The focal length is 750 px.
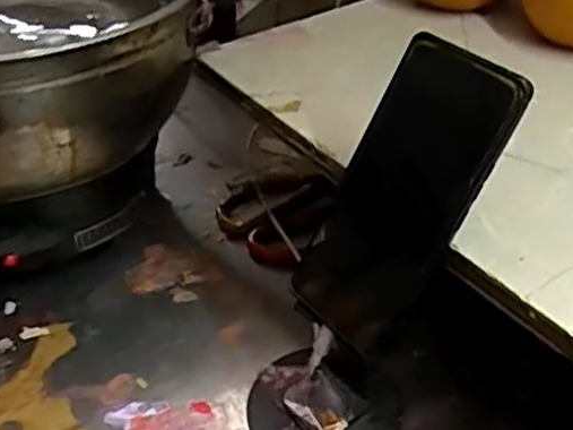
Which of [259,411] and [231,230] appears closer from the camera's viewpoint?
[259,411]

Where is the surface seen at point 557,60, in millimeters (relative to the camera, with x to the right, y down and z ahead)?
(198, -113, 538)

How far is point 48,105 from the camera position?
432mm

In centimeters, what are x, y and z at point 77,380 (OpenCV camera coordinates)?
(-13.0, 10.3, 47.3)

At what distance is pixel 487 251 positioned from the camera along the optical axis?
0.38 meters

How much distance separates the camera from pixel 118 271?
0.56 meters

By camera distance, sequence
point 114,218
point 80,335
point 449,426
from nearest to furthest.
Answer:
point 449,426 → point 80,335 → point 114,218

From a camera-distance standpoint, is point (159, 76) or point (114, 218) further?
point (114, 218)

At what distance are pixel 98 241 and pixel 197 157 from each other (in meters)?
0.15

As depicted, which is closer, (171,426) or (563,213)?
(563,213)

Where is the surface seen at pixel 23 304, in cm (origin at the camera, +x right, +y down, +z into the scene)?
(-18.3, 6.3, 53.0)

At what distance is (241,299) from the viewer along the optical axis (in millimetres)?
529

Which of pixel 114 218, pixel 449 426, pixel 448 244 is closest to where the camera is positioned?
pixel 448 244

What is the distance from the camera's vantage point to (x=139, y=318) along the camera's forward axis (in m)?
0.52

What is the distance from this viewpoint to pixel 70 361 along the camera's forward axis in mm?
489

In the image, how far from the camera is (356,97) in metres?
0.48

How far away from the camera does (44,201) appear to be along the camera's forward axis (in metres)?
0.49

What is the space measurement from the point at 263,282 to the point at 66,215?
144 mm

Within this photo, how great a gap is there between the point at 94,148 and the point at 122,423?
169 mm

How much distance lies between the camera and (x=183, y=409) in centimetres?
45.5

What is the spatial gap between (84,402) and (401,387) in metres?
0.19

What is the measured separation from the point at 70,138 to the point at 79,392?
15.5 cm

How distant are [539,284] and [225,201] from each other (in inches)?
12.51
